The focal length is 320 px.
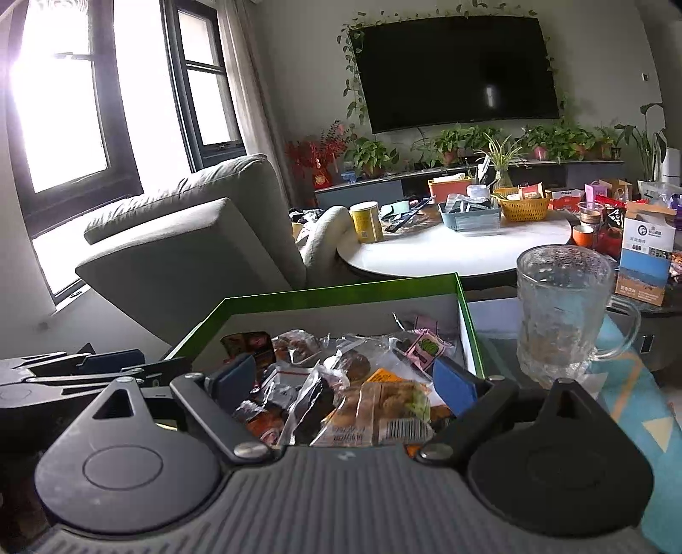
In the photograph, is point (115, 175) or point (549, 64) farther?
point (549, 64)

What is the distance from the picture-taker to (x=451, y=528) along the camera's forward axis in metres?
0.035

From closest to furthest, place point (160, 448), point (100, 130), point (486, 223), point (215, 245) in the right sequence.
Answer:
point (160, 448) < point (215, 245) < point (486, 223) < point (100, 130)

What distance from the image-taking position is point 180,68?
147.5 cm

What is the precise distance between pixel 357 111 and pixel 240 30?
1.195 m

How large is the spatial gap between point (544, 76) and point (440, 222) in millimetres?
2106

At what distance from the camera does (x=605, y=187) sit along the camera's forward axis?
171.5 centimetres

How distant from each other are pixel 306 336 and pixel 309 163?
235.4 centimetres

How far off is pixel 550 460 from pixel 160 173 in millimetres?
1926

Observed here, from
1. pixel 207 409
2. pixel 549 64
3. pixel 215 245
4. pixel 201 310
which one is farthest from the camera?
pixel 549 64

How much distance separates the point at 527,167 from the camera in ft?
6.560

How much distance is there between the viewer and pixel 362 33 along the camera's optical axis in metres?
1.913

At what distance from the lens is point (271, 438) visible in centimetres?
22.7

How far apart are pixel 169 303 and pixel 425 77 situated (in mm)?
2344

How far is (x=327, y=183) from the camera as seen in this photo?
2.473 meters

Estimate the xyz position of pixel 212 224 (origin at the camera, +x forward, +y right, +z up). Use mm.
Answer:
(507, -227, 101)

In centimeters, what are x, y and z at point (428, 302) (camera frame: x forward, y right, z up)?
(32.7, 8.8, -2.1)

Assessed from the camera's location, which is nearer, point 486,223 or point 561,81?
point 486,223

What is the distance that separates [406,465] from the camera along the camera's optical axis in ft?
0.169

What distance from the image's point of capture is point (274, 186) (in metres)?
0.647

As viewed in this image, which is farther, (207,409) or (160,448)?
(207,409)

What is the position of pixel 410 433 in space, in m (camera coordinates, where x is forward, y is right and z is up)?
(0.151, 0.035, -0.079)

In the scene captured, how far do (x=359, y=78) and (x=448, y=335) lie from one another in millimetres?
2458
